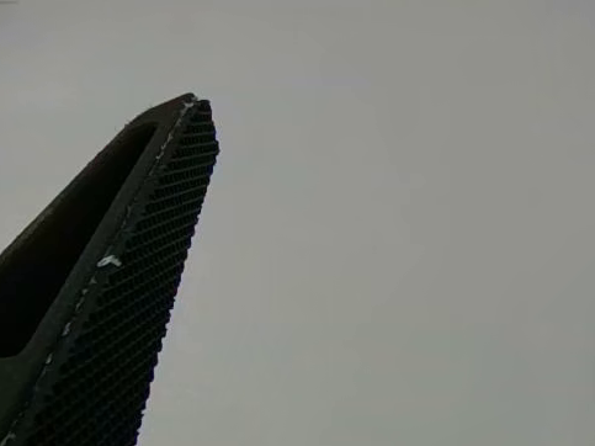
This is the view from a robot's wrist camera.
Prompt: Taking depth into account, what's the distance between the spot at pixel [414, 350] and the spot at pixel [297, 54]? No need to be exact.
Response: 19 cm

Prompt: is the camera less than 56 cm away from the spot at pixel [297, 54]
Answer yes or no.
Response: Yes

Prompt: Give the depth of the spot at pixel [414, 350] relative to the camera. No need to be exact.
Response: 26 cm

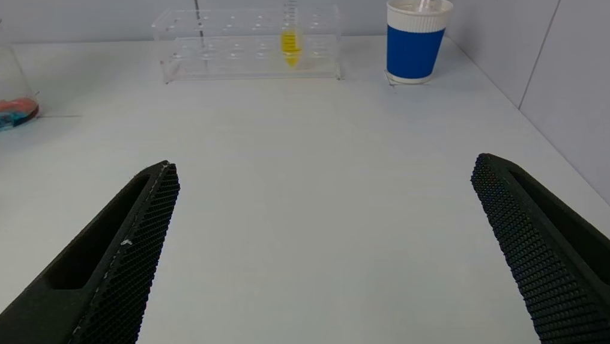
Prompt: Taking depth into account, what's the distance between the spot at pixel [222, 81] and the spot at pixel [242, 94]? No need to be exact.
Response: 5 cm

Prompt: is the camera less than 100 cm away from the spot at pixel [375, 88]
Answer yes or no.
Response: Yes

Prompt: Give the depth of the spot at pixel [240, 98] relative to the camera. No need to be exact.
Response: 48 cm

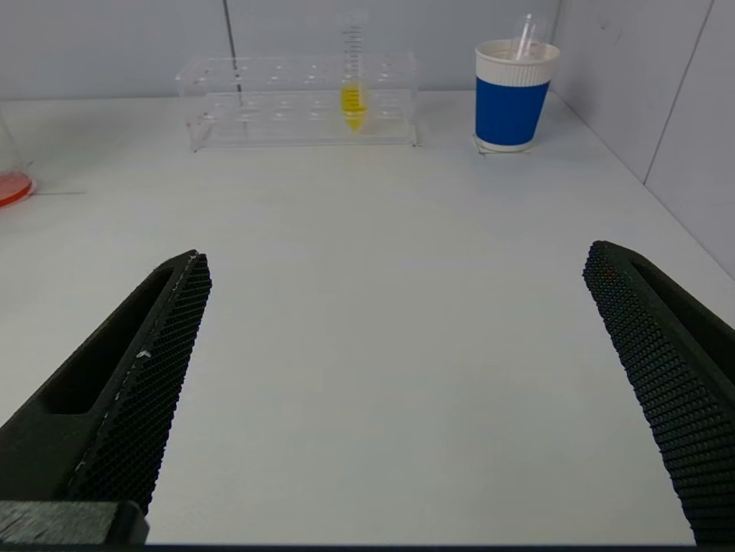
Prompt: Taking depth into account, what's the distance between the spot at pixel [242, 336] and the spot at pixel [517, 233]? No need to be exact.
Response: 22 cm

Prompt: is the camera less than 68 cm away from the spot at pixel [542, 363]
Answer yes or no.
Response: Yes

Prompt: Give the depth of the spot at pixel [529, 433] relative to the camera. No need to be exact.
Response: 25 cm

